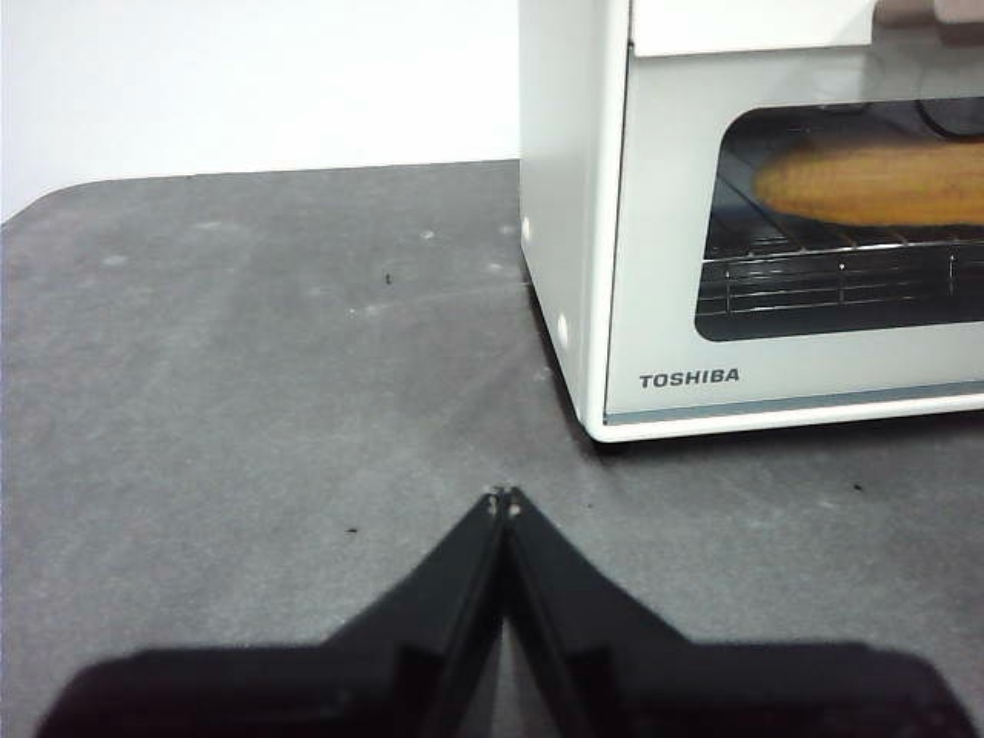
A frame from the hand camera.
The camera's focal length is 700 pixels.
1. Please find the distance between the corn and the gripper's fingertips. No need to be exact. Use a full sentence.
Measured from the fingertips, the corn is 20 cm away.
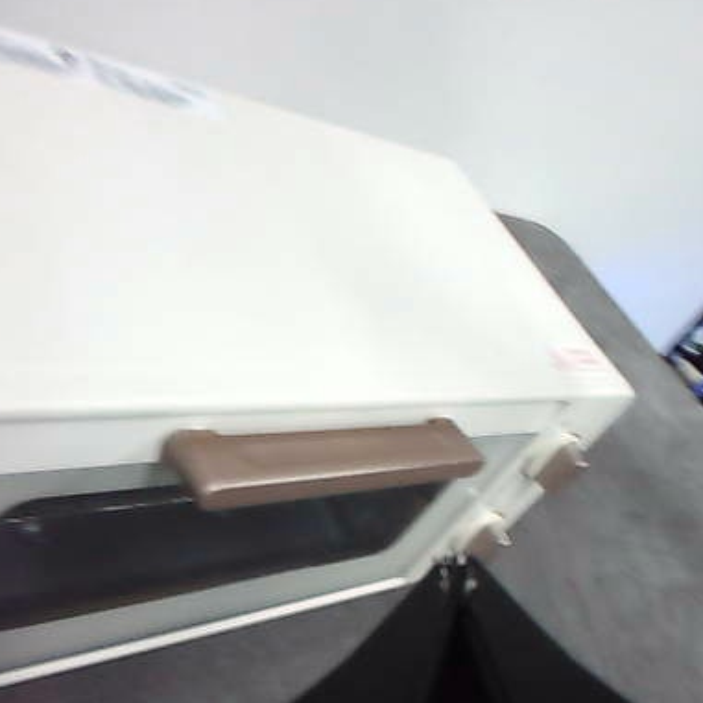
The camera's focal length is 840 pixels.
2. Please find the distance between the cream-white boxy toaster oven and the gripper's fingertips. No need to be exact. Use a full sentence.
Measured from the fingertips, the cream-white boxy toaster oven is 19 cm away.
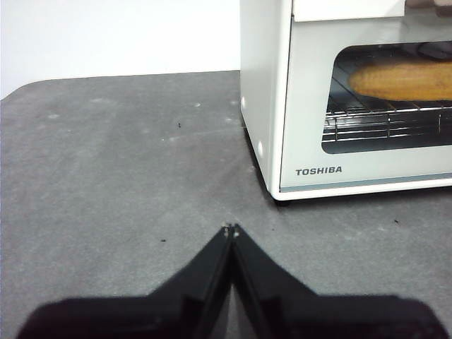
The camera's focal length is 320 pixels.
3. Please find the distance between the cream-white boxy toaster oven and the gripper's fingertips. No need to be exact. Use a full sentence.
Measured from the fingertips, the cream-white boxy toaster oven is 15 cm away.
